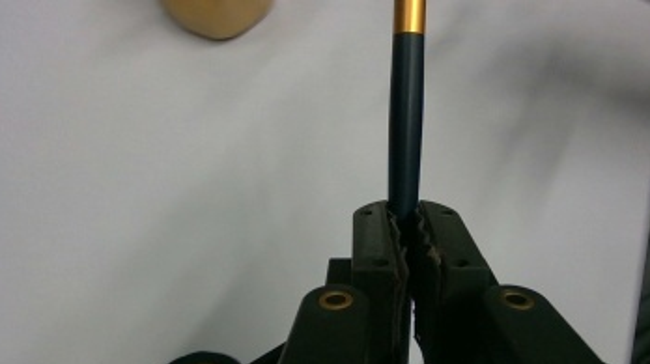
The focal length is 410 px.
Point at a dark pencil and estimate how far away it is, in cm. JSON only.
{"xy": [404, 103], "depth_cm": 8.5}
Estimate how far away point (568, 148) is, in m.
0.294
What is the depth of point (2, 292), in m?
0.186
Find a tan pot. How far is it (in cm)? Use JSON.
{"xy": [215, 17], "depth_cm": 25.9}
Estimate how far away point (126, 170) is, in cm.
22.4
